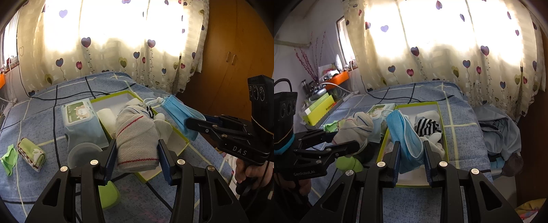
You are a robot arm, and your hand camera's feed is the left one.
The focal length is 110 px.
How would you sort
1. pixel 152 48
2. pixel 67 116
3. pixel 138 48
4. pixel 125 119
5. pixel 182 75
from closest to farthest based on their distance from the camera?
1. pixel 125 119
2. pixel 67 116
3. pixel 138 48
4. pixel 152 48
5. pixel 182 75

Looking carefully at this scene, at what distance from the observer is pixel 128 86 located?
0.460 metres

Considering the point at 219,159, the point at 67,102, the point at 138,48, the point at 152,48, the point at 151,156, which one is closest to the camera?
the point at 151,156

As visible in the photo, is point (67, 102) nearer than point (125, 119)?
No

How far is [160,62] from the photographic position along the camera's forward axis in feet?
2.322

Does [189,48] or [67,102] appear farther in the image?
[189,48]

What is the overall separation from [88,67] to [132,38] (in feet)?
1.054

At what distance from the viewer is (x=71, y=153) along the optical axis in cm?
15.3

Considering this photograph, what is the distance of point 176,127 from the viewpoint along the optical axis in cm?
31.5

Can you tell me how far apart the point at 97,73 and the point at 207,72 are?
0.883 metres

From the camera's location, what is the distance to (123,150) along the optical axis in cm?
9.5

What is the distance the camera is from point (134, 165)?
85 mm

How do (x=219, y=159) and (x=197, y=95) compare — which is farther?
(x=197, y=95)

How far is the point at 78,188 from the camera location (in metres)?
0.149

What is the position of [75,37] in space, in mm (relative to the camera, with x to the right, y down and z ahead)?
(-323, -416, 376)

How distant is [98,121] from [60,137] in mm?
133

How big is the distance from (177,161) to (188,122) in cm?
9.0

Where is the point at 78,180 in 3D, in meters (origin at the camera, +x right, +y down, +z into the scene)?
(-0.044, 0.051, 0.060)

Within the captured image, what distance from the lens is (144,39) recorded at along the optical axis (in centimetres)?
58.0

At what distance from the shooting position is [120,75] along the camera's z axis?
1.821 feet

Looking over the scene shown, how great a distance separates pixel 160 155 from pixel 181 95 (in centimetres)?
106.4

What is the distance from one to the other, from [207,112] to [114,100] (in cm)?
89.5

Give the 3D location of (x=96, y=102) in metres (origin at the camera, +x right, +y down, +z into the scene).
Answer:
(-0.131, -0.043, 0.327)
